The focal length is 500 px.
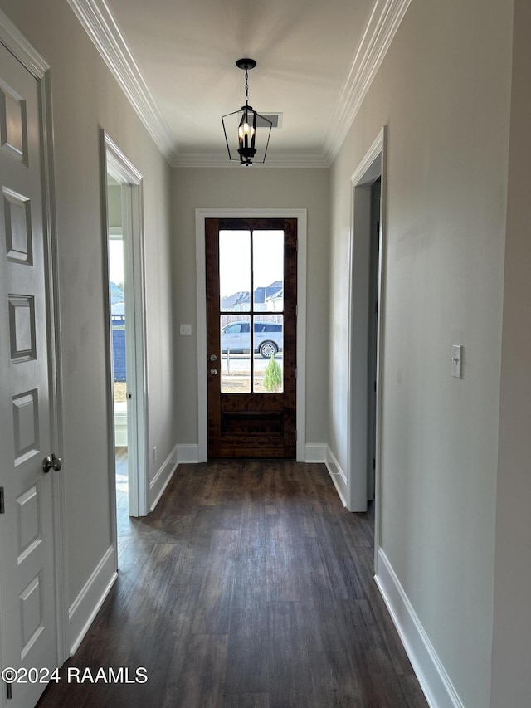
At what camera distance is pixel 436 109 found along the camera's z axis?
1.79m

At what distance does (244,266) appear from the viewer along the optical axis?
468cm

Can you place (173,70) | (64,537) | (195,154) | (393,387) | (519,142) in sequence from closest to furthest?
(519,142) → (64,537) → (393,387) → (173,70) → (195,154)

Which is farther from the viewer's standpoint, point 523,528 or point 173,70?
point 173,70

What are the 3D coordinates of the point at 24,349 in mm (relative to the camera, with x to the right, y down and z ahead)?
(-825, -14, 1697)

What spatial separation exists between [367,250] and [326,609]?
2.26 metres

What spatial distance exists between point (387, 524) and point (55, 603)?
1.55 m

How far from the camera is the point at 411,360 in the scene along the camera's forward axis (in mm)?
2100

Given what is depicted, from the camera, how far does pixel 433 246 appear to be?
1.85m

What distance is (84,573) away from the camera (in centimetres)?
225

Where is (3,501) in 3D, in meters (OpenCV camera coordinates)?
(-0.82, 0.46, 1.55)

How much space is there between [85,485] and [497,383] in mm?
1820

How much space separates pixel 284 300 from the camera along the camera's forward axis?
4711mm

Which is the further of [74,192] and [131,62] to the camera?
[131,62]

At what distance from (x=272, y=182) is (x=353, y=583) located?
3469 mm

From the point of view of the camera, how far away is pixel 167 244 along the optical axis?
435cm

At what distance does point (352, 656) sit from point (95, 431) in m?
1.52

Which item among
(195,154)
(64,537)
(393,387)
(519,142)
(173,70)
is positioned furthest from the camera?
(195,154)

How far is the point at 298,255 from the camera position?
183 inches

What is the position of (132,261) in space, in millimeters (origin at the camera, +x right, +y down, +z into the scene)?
(-894, -618, 3330)

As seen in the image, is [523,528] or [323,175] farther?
[323,175]

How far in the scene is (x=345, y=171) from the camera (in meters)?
3.74

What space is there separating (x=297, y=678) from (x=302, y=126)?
3.58 metres
